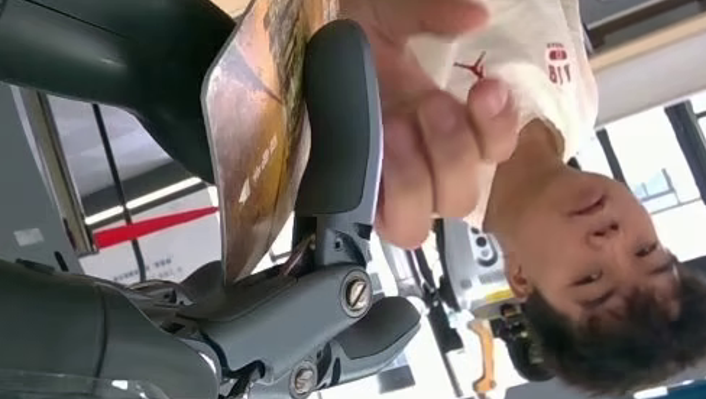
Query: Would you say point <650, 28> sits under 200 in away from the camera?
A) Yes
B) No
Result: A
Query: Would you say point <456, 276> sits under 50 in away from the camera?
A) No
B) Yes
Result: A
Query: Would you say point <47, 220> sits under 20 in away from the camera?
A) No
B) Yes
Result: A
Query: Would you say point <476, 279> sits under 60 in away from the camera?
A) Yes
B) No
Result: B
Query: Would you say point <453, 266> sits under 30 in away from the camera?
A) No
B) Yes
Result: A
